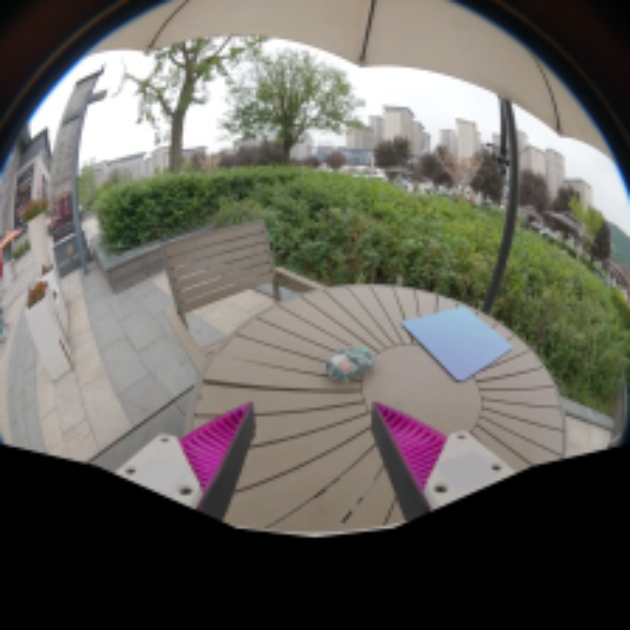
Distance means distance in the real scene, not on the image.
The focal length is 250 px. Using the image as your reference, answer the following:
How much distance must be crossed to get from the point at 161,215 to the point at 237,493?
329.4 centimetres

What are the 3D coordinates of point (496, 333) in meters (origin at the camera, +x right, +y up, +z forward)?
(0.491, -0.052, 0.533)

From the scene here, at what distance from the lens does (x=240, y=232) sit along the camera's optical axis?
986 mm

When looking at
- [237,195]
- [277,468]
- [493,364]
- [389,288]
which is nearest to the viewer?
[277,468]

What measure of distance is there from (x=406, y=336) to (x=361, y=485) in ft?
1.165

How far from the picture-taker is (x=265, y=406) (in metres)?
0.364

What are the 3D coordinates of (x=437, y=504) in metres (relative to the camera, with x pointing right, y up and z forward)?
(0.041, -0.064, 0.055)

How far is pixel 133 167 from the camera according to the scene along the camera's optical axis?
3.110 meters

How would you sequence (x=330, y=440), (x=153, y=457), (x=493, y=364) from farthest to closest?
(x=493, y=364) > (x=330, y=440) > (x=153, y=457)

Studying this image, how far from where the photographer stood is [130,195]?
1976 mm

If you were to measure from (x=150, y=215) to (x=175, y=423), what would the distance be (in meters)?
2.579

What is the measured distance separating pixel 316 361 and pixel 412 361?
19.1 cm

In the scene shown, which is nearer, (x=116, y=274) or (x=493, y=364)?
(x=493, y=364)

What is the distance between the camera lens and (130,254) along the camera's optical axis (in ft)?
7.400

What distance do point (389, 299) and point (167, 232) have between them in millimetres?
3156

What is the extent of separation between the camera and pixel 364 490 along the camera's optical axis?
24.6 centimetres

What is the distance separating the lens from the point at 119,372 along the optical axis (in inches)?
49.54

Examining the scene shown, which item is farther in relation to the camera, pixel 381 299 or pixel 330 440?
pixel 381 299

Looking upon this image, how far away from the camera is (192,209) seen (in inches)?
113.13

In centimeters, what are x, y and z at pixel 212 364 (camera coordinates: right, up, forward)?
(-19.2, -9.3, 42.6)

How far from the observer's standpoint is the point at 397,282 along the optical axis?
186.6 centimetres

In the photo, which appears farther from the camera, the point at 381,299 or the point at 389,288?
the point at 389,288

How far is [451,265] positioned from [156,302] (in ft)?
8.435
